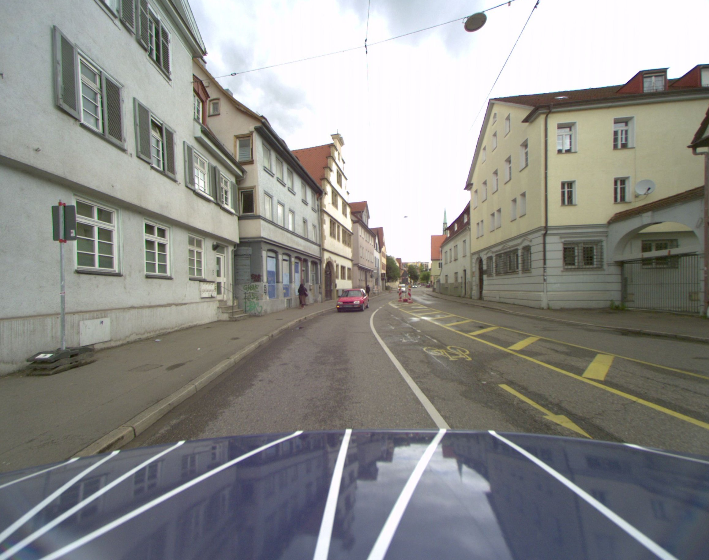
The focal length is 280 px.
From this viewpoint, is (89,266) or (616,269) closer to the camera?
(89,266)

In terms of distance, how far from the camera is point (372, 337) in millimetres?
9164

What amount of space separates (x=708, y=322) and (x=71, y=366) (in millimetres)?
18962

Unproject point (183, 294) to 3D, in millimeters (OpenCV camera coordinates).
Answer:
(-5850, 513, 9387)

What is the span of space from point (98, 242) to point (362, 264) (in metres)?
33.2

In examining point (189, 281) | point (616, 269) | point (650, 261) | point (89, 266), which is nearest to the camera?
point (89, 266)

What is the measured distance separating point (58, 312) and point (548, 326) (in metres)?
15.1

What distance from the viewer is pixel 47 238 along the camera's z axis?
527cm

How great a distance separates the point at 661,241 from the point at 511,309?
782 centimetres

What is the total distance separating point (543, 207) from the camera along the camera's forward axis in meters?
15.5

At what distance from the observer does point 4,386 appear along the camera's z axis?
4.37 meters

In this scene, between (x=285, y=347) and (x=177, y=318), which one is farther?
(x=177, y=318)

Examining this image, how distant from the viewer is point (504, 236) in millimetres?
20223

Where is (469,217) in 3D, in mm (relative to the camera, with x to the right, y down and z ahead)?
(12180, -6532, 30051)

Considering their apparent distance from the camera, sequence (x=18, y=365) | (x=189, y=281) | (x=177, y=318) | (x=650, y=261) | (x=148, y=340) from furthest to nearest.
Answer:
(x=650, y=261) → (x=189, y=281) → (x=177, y=318) → (x=148, y=340) → (x=18, y=365)

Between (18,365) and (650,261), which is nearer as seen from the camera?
(18,365)

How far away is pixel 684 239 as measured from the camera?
14.8 m

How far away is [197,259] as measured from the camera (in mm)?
10747

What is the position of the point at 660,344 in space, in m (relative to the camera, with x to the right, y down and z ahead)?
(8.55, 1.82, 7.90)

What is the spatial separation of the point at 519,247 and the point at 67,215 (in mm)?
20439

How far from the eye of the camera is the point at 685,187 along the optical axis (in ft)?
48.2

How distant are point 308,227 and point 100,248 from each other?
15107 mm

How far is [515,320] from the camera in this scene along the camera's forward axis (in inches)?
524
